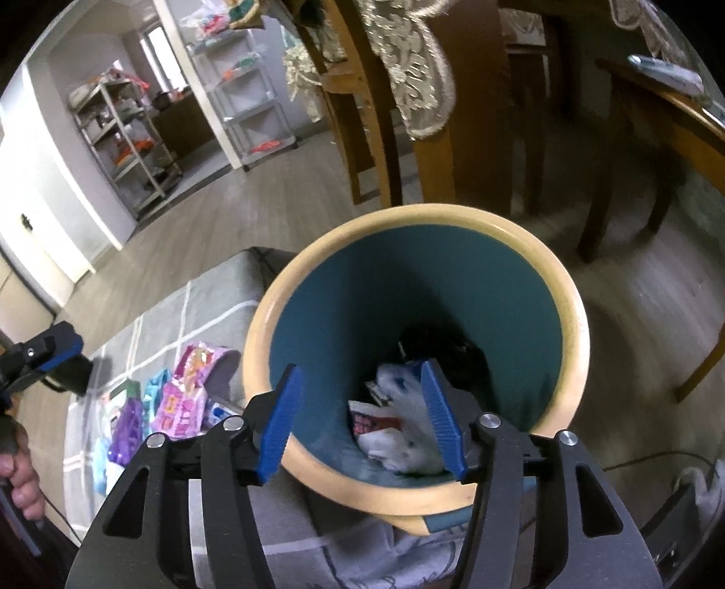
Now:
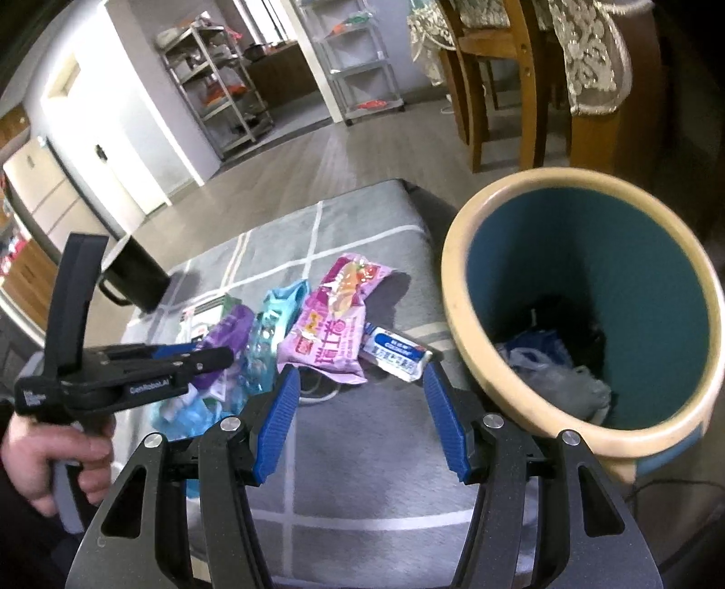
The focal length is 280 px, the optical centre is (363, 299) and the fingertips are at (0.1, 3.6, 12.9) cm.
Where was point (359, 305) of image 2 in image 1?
[199, 386]
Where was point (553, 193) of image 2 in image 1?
[373, 239]
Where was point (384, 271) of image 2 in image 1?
[217, 354]
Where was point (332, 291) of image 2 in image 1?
[183, 376]
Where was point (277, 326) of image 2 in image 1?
[150, 409]
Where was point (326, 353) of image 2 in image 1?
[182, 427]
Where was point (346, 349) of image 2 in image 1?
[193, 423]
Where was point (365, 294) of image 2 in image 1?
[204, 377]
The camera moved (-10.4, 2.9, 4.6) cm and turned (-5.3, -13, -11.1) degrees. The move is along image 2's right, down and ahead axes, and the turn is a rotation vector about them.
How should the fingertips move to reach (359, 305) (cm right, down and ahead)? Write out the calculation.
In image 1: (199, 386)
Lens distortion: too large to triangulate
Depth by eye: about 20.1 cm
Right of the camera = (x - centre x) * depth / focal length = (359 - 363) * 20.1 / 280 = -0.3 cm
Down from the camera = (y - centre y) * depth / focal length = (305 - 299) * 20.1 / 280 = 0.4 cm
Offset = (right, down, depth) - fingertips = (-0.3, 0.4, 20.1) - (0.1, 3.6, 12.9) = (-0.4, -3.2, 7.2) cm
If I closed now, would that point be between the fingertips? no
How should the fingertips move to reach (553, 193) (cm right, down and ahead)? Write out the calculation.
In image 1: (373, 239)
Lens distortion: too large to triangulate
Depth by eye: about 21.4 cm
Right of the camera: about 18.8 cm
Down from the camera: about -10.5 cm
Offset = (right, down, depth) - fingertips = (18.8, -10.5, 21.4) - (0.1, 3.6, 12.9) = (18.7, -14.1, 8.5) cm
If I closed now, would that point be between the fingertips? no
